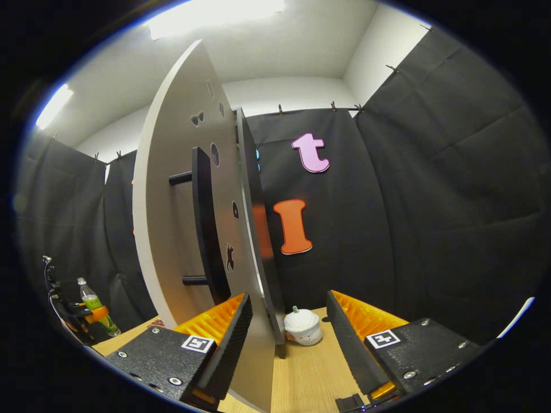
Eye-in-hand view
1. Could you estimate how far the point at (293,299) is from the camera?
approximately 35.4 inches
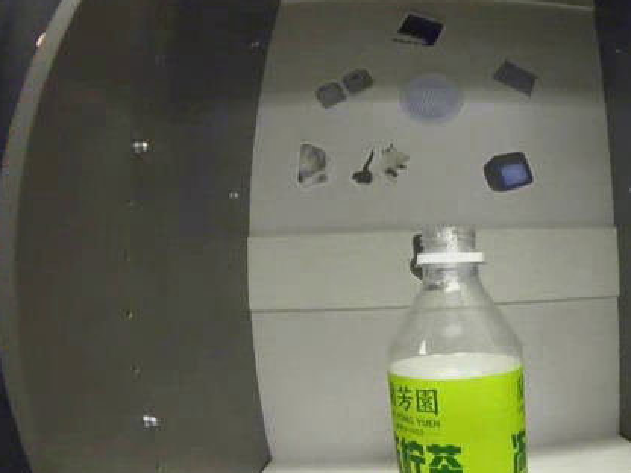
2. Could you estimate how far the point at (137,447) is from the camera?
approximately 9.1 inches
